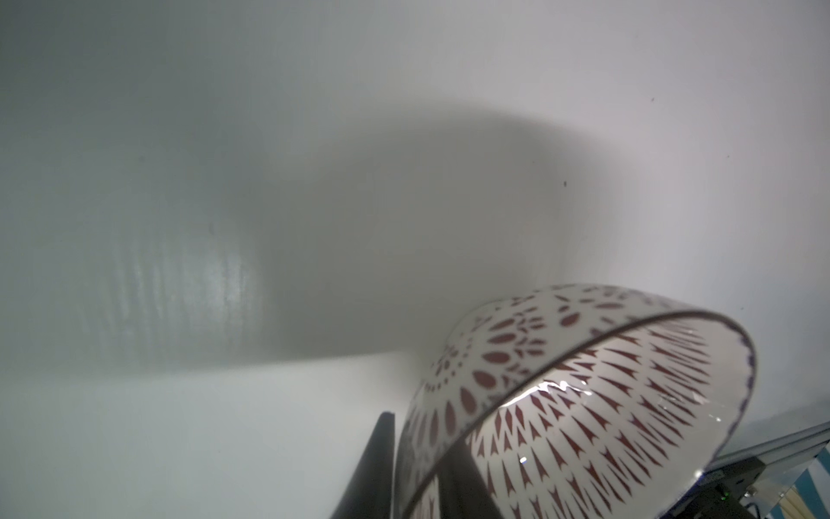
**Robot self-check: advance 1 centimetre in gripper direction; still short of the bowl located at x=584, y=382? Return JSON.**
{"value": true}

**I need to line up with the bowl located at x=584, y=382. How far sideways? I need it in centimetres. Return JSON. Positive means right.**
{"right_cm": 7.4}

